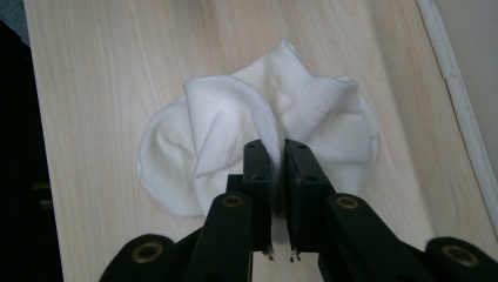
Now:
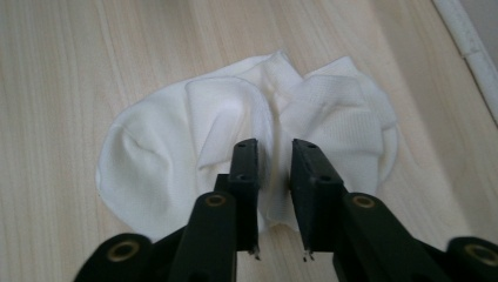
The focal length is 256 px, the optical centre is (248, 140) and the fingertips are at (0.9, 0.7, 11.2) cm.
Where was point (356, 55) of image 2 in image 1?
[354, 71]
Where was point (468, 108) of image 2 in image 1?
[442, 123]
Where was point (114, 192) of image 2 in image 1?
[151, 179]
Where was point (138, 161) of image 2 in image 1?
[169, 155]
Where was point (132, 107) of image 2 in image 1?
[164, 110]
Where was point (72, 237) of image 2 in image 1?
[114, 208]
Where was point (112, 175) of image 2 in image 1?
[149, 166]
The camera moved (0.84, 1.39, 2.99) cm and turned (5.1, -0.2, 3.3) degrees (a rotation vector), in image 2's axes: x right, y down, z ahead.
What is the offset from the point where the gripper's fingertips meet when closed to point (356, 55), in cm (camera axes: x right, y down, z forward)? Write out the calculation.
Match in image 1: (354, 71)
Lens distortion: small
Corrected for the turn = (354, 71) rotated by (-5.1, 0.2, -3.3) degrees = (349, 89)
Parallax in y = 89 - 55 = 34 px
Pixels from centre = 89 - 140 = -51 px
Depth = (focal length × move down - pixels from centre × move ahead) / parallax = (256 × 1.39 - (-51) × 2.99) / 34 = (355.84 - (-152.49)) / 34 = 508.33 / 34 = 15.0 cm
Right of the camera = (x - centre x) × depth / focal length = (356 - 248) × 15.0 / 256 = 6.3 cm
Down from the camera = (y - centre y) × depth / focal length = (55 - 140) × 15.0 / 256 = -5.0 cm
Offset = (right, down, depth) - fingertips = (6.3, -5.0, 15.0) - (0.9, 0.7, 11.2) = (5.4, -5.7, 3.8) cm
Between the fingers? no
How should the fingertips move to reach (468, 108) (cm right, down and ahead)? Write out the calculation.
Match in image 1: (442, 123)
Lens distortion: small
Corrected for the turn = (442, 123) rotated by (-5.1, 0.2, -3.3) degrees = (442, 135)
Parallax in y = 135 - 108 = 27 px
Pixels from centre = 135 - 140 = -5 px
Depth = (focal length × move down - pixels from centre × move ahead) / parallax = (256 × 1.39 - (-5) × 2.99) / 27 = (355.84 - (-14.95)) / 27 = 370.79 / 27 = 13.7 cm
Right of the camera = (x - centre x) × depth / focal length = (468 - 248) × 13.7 / 256 = 11.8 cm
Down from the camera = (y - centre y) × depth / focal length = (108 - 140) × 13.7 / 256 = -1.7 cm
Offset = (right, down, depth) - fingertips = (11.8, -1.7, 13.7) - (0.9, 0.7, 11.2) = (10.9, -2.4, 2.5) cm
Between the fingers? no
